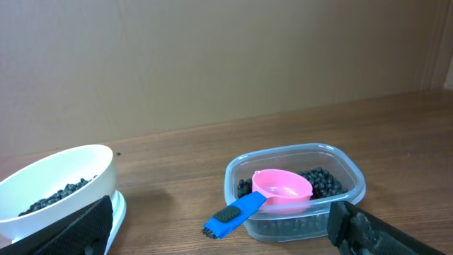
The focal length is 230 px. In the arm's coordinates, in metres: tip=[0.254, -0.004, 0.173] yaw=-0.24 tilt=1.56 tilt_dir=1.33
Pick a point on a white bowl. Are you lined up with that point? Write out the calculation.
White bowl: at (83, 161)
Spot straight below the gripper: below the picture
Gap right in the picture ≈ -0.272 m
Gap up in the picture ≈ 0.264 m
Picture right, in the arm's axes = (cos(yaw), sin(yaw)) = (cos(-0.24), sin(-0.24)) = (0.971, -0.238)
Picture up, in the arm's axes = (-sin(yaw), cos(yaw)) = (0.238, 0.971)
Move = gap right · picture right + gap up · picture up = -0.272 · (0.971, -0.238) + 0.264 · (0.238, 0.971) = (-0.201, 0.321) m
Target = tip + move = (0.254, -0.004) + (-0.201, 0.321) = (0.053, 0.317) m
Distance to move = √((-0.201)² + 0.321²) = 0.379 m
Lined up (within 0.02 m)? 0.379 ≥ 0.02, so no
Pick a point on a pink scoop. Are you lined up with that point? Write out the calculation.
Pink scoop: at (285, 188)
Spot straight below the gripper: below the picture
Gap right in the picture ≈ 0.055 m
Gap up in the picture ≈ 0.169 m
Picture right, in the arm's axes = (cos(yaw), sin(yaw)) = (cos(-0.24), sin(-0.24)) = (0.971, -0.238)
Picture up, in the arm's axes = (-sin(yaw), cos(yaw)) = (0.238, 0.971)
Move = gap right · picture right + gap up · picture up = 0.055 · (0.971, -0.238) + 0.169 · (0.238, 0.971) = (0.094, 0.151) m
Target = tip + move = (0.254, -0.004) + (0.094, 0.151) = (0.348, 0.147) m
Distance to move = √(0.094² + 0.151²) = 0.178 m
Lined up (within 0.02 m)? 0.178 ≥ 0.02, so no
